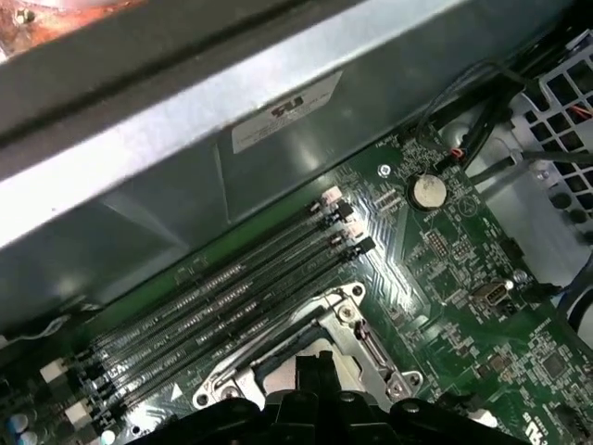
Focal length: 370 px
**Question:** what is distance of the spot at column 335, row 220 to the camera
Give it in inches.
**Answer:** roughly 7.4 in

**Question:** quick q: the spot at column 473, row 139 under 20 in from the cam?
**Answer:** yes

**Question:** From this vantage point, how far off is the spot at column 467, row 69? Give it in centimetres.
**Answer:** roughly 17.7 cm

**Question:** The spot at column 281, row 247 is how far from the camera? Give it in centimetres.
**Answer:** roughly 19.2 cm

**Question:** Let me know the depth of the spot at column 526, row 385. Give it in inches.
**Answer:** roughly 8.0 in

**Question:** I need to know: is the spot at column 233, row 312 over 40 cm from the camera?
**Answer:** no

